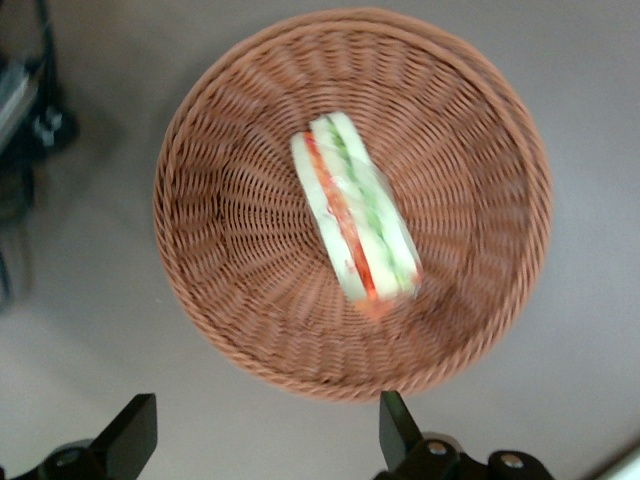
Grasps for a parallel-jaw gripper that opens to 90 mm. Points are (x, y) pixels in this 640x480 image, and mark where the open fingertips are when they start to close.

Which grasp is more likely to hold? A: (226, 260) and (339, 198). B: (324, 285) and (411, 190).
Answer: B

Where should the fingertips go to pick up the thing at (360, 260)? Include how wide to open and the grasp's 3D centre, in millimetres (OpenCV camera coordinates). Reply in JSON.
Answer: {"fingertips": [[304, 262], [421, 189]], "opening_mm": 90, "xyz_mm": [25, -12, 252]}

